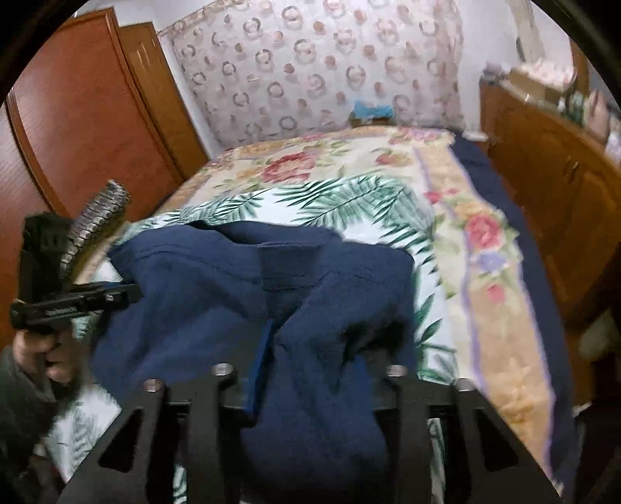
Which would the camera see as farther away: point (463, 259) or point (337, 311)? Answer: point (463, 259)
Which would the camera see as farther away: point (436, 369) or point (482, 302)? Answer: point (482, 302)
Which would the camera see as farther away: point (377, 383) or point (204, 121)? Answer: point (204, 121)
From where this photo was taken, how far away is point (164, 185) in cm? Answer: 110.2 cm
Q: distance between point (377, 383) and point (463, 259) in cm? Answer: 50.3 cm
Could you tell me how far apart point (337, 311) and point (164, 185) really are in cm? Answer: 136.4 cm
How long would a straight line from point (482, 302) to point (436, 369) be in cm? Answer: 38.1 cm
